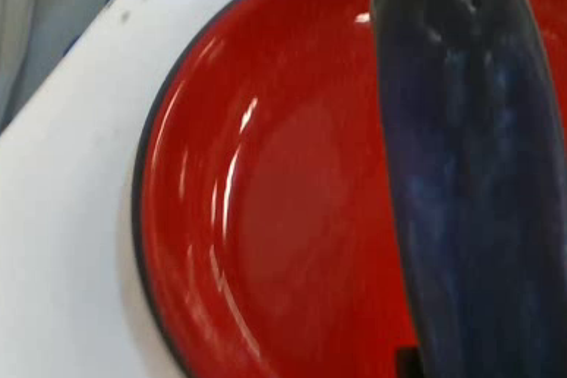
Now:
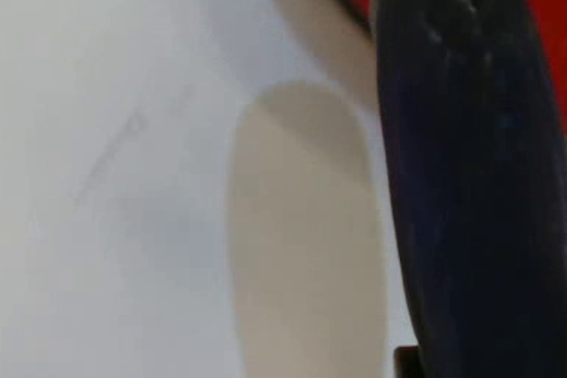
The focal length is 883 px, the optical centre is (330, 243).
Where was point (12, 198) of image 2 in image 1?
out of view
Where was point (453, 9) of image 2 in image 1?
moved
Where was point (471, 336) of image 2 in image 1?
moved
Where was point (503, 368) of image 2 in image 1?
moved
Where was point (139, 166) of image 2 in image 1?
out of view
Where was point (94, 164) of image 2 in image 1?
out of view
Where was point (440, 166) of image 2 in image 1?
moved
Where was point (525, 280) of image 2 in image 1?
moved
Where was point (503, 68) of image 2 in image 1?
moved
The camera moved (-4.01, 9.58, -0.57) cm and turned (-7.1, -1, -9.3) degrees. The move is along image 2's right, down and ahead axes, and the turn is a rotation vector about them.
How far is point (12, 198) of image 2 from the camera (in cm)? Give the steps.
Match in image 1: out of view, so can't triangulate
Depth ~ 29.4 cm
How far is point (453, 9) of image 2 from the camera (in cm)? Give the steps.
Match in image 1: it moved, so can't triangulate
Depth ~ 14.7 cm
